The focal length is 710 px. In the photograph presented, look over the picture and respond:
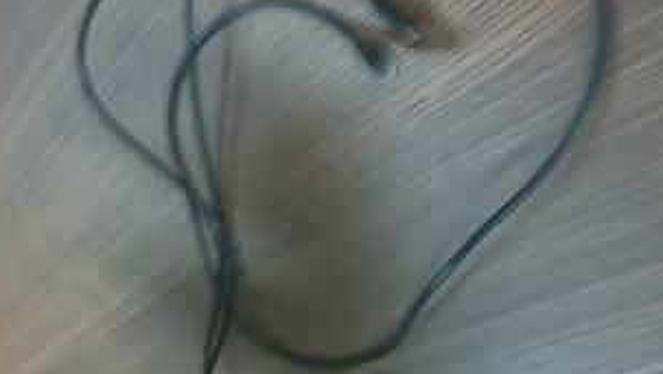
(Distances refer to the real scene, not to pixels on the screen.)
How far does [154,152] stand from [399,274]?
0.478 ft

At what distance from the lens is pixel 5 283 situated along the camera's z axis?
48.2cm

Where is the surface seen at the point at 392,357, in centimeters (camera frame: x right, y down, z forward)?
(2.7, 7.7, 31.5)

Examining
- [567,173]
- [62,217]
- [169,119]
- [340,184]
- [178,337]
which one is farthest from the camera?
[62,217]

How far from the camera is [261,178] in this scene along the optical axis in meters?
0.328

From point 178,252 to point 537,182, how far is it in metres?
0.196

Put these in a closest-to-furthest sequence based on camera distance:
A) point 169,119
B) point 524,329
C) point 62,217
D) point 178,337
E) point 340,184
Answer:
point 524,329, point 340,184, point 169,119, point 178,337, point 62,217

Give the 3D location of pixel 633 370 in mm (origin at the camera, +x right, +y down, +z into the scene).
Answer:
(108, 67, 258)

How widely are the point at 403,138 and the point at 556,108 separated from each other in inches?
2.36

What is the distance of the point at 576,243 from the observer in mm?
258

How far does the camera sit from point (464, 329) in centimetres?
29.1

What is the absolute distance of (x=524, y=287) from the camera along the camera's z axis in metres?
0.273

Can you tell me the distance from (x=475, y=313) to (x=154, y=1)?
8.00 inches

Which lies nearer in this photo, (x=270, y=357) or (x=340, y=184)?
(x=340, y=184)

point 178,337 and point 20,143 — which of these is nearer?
point 178,337

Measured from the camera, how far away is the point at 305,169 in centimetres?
31.4

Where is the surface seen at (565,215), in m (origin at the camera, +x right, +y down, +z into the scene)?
(0.082, 0.011, 0.258)

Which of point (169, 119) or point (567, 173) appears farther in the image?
point (169, 119)

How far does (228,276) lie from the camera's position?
35.7 cm

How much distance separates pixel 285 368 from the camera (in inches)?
13.90

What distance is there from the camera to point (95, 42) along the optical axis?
36.5cm

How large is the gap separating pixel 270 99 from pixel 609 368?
174 millimetres

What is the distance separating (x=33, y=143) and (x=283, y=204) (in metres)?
0.184
